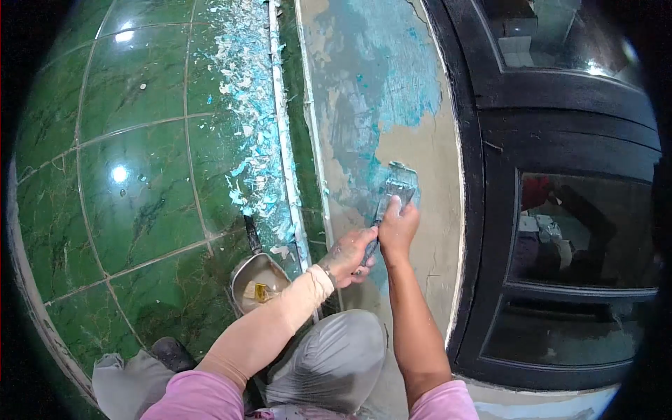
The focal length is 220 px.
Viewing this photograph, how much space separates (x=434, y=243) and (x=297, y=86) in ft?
1.772

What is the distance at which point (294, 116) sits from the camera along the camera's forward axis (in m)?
0.583

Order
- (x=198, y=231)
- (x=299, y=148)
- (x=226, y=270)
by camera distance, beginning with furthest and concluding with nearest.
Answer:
(x=299, y=148)
(x=226, y=270)
(x=198, y=231)

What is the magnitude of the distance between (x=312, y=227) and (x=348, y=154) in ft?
0.863

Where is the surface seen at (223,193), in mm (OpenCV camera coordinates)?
(-286, -47, 485)

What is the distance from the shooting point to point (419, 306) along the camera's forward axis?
32.3 centimetres

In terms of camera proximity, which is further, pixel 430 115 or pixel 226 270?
pixel 226 270

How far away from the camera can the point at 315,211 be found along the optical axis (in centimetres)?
62.6

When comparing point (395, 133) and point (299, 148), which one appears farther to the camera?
point (299, 148)

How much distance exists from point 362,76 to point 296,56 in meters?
0.252

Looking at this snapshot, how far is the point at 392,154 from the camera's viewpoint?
41.4 centimetres

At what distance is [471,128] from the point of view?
303 millimetres

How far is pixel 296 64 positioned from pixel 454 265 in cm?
65.3

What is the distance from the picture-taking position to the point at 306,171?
0.608 metres

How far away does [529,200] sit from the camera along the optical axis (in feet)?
6.269

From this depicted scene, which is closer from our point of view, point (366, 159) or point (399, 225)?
point (399, 225)

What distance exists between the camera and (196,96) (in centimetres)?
39.1

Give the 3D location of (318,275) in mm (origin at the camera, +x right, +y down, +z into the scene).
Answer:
(-29, 95, 315)

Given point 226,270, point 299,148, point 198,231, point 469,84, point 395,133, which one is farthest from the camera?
point 299,148

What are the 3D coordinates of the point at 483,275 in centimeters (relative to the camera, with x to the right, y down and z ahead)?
(29.7, 12.8, 35.5)

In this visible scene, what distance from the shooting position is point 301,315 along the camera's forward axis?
0.302 metres

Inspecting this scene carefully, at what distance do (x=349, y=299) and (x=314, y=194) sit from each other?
341mm

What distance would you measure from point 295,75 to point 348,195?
387 mm
